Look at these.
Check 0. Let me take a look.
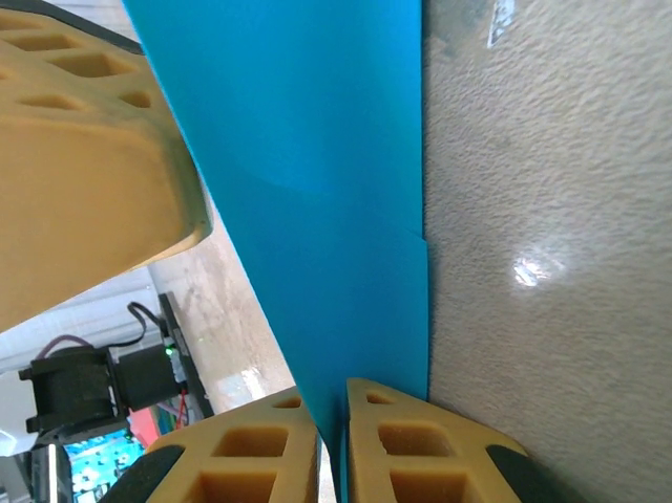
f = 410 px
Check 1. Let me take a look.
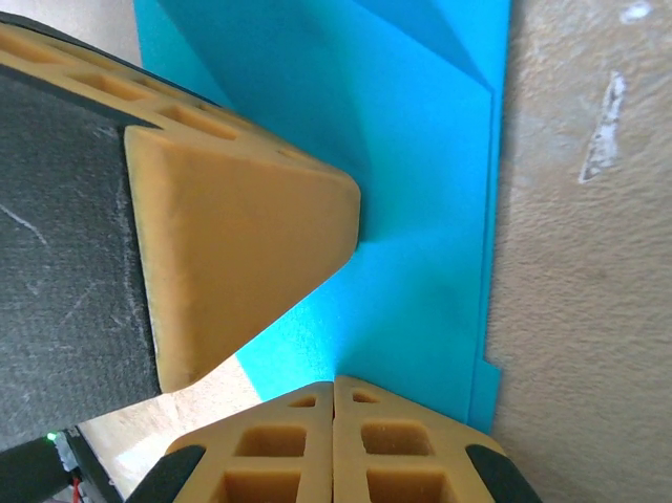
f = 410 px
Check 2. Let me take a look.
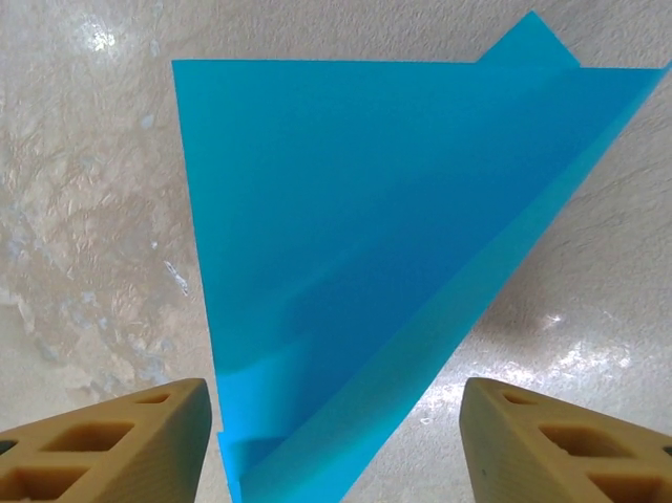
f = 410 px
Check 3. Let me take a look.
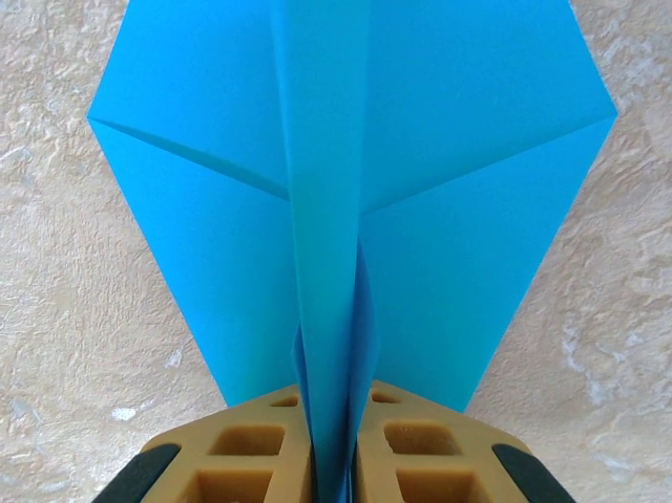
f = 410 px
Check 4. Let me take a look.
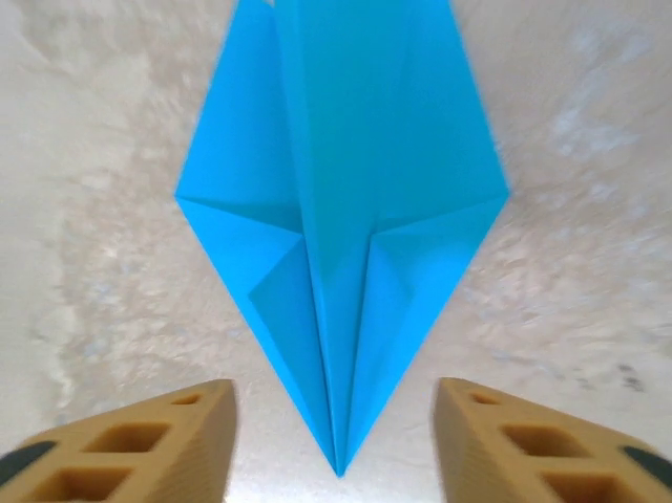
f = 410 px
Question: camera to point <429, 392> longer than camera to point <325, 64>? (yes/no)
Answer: yes

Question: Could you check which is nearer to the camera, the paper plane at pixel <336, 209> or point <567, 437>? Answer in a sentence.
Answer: In the comparison between the paper plane at pixel <336, 209> and point <567, 437>, the closer to the camera is point <567, 437>.

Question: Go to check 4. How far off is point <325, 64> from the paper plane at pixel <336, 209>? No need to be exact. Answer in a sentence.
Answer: A straight line from the paper plane at pixel <336, 209> to point <325, 64> would be 5 centimetres long.

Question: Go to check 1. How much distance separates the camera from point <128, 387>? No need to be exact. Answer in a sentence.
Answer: The camera sees point <128, 387> at a depth of 5 centimetres.

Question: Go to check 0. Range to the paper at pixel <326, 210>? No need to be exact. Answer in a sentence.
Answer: The range from the camera to the paper at pixel <326, 210> is 7 centimetres.

